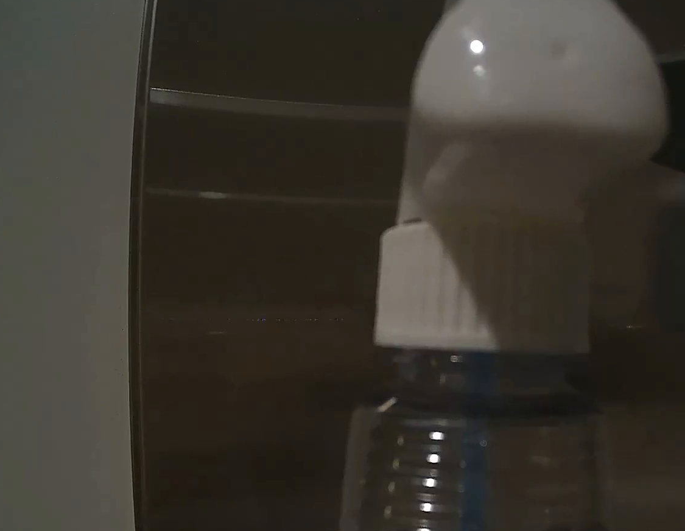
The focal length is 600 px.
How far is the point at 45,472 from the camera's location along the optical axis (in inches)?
11.28

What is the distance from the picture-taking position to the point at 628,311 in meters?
0.258

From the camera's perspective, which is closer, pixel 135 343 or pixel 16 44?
pixel 135 343

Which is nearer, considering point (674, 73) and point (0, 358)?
point (674, 73)

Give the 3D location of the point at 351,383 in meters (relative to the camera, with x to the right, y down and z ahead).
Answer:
(0.002, 0.049, 0.248)

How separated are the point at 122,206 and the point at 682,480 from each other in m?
0.304

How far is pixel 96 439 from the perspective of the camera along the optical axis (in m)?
0.290

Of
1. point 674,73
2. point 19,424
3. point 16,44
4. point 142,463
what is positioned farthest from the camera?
point 16,44

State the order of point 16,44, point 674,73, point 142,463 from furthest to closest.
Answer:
point 16,44 → point 142,463 → point 674,73

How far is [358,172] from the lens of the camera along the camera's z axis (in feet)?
0.874

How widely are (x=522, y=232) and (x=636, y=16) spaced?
0.883ft

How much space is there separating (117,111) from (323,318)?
16.0cm

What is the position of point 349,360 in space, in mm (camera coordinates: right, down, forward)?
(1, 39, 250)

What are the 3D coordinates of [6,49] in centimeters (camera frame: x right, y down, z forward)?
(-18.0, -11.6, 33.0)

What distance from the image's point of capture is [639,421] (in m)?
0.248

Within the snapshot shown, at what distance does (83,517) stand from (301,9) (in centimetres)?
25.6

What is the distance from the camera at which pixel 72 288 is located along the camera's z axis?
30.4 centimetres

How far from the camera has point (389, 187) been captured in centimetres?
26.6

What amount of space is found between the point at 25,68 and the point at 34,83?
0.011 metres

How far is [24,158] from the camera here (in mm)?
318

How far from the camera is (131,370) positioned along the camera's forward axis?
0.856 feet

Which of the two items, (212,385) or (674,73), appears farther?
(212,385)

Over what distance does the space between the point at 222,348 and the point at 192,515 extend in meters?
0.069
